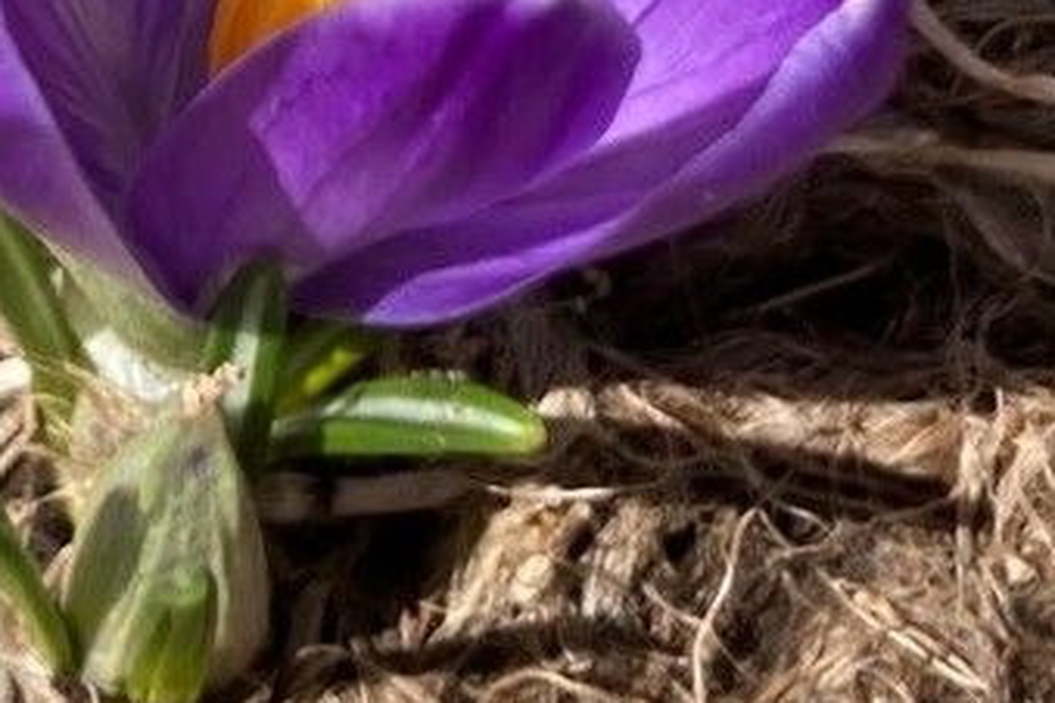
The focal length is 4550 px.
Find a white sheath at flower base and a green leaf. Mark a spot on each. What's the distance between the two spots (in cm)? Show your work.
White sheath at flower base: at (169, 564), depth ≈ 22.2 cm
Green leaf: at (412, 424), depth ≈ 22.1 cm
Gap across the image ≈ 1.4 cm
Depth gap = 22.2 − 22.1 = 0.1 cm
Distance = √(gap across the image² + depth gap²) = √(1.4² + 0.1²) = 1.4 cm
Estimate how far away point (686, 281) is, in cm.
25.1
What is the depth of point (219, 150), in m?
0.208
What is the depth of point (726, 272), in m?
0.252
